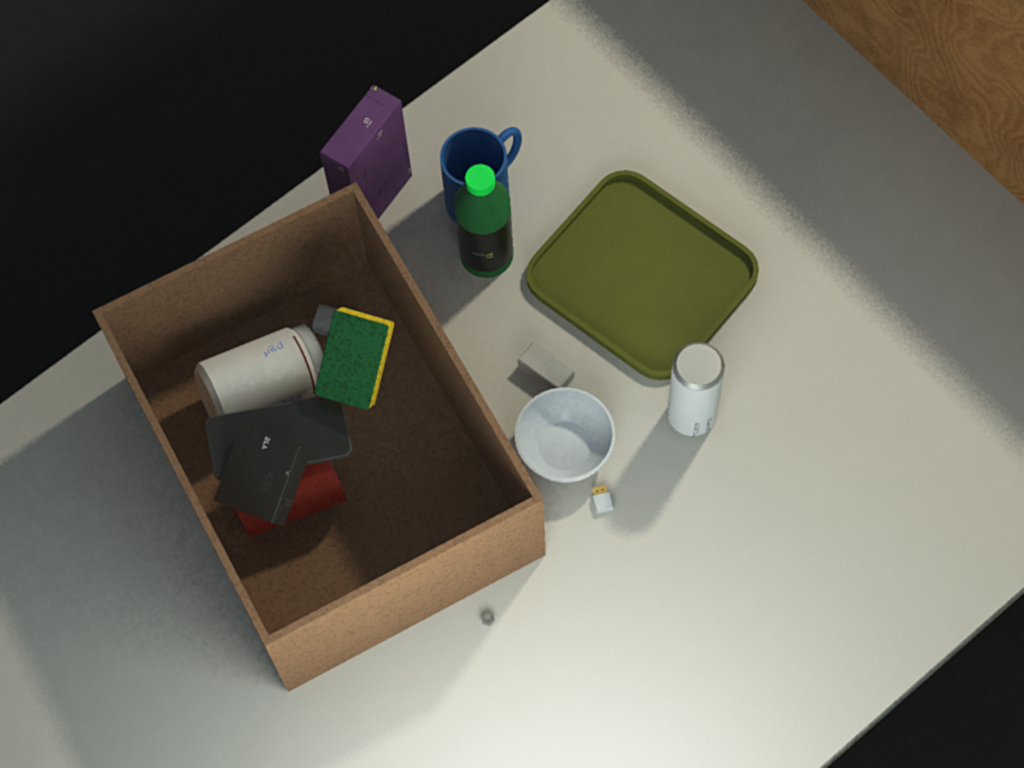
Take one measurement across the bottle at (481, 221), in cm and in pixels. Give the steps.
True span ≈ 5.8 cm
Endpoints: (456, 223), (511, 219)
Span in the image = √((511 − 456)² + (223 − 219)²) = 55 px
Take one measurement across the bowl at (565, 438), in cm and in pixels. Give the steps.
True span ≈ 9.9 cm
Endpoints: (565, 388), (565, 481)
Span in the image = 481 − 388 = 93 px
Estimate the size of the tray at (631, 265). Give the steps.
True span ≈ 21.4 cm
Endpoints: (567, 219), (718, 328)
Span in the image = √((718 − 567)² + (328 − 219)²) = 186 px
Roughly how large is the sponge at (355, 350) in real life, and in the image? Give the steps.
True span ≈ 9.3 cm
Endpoints: (343, 402), (364, 314)
Span in the image = √((364 − 343)² + (402 − 314)²) = 90 px
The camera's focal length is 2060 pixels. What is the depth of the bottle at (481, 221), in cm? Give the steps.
Depth = focal length × true span ÷ span in the image = 2060 × 5.8 ÷ 55 = 217.2 cm
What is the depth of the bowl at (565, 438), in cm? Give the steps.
Depth = focal length × true span ÷ span in the image = 2060 × 9.9 ÷ 93 = 219.3 cm
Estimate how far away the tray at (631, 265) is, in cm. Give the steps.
Depth = focal length × true span ÷ span in the image = 2060 × 21.4 ÷ 186 = 237.0 cm
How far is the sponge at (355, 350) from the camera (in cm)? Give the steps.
Depth = focal length × true span ÷ span in the image = 2060 × 9.3 ÷ 90 = 212.9 cm
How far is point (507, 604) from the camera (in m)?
2.125
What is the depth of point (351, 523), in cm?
216.1
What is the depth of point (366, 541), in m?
2.153
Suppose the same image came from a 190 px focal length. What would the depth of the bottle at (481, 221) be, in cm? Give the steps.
Depth = focal length × true span ÷ span in the image = 190 × 5.8 ÷ 55 = 20.0 cm
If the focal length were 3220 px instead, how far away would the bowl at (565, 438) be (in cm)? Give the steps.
Depth = focal length × true span ÷ span in the image = 3220 × 9.9 ÷ 93 = 342.8 cm
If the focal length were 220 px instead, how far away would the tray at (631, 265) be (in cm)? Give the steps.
Depth = focal length × true span ÷ span in the image = 220 × 21.4 ÷ 186 = 25.3 cm
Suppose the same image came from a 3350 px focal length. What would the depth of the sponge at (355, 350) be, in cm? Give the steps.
Depth = focal length × true span ÷ span in the image = 3350 × 9.3 ÷ 90 = 346.2 cm
